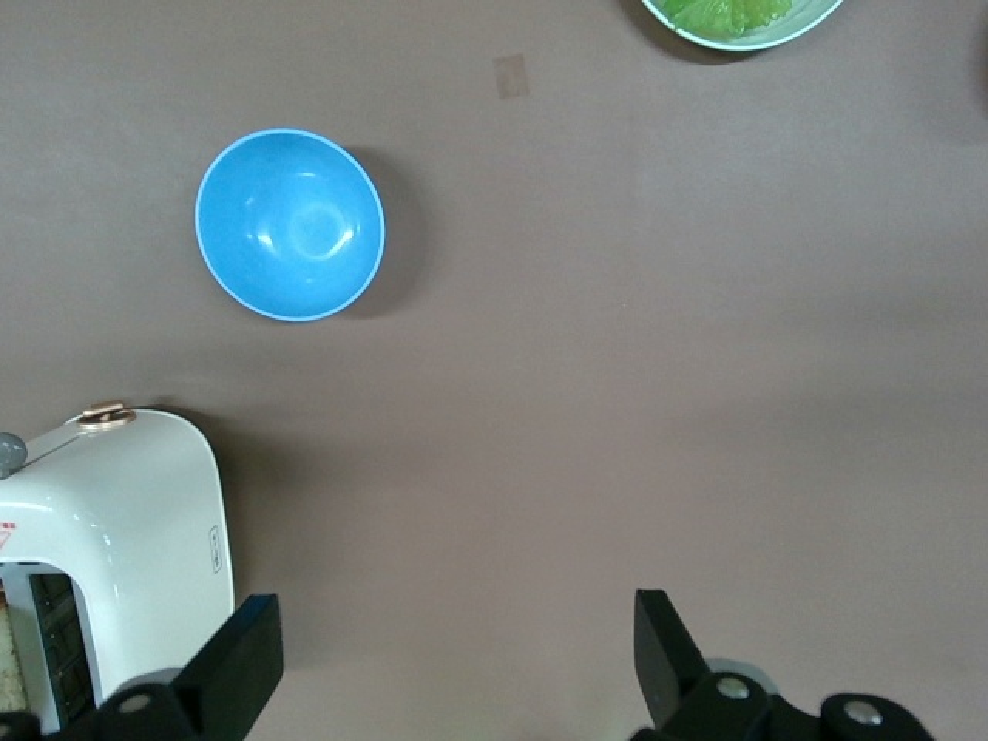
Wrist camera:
Question: If this photo were flipped left to right, which half would the blue bowl at (289,215) appear in, right or left?
Answer: right

Question: Going by the picture, should the blue bowl at (289,215) be shifted right or left to make it less off-centre?
Answer: right

